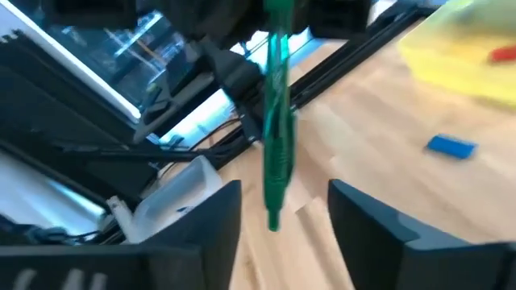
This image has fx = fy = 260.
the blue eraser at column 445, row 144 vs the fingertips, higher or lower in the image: Higher.
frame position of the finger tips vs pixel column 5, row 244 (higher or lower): Higher.
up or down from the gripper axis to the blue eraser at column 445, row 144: Down.
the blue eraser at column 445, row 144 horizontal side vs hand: Right.
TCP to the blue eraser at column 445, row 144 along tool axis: 8 inches.
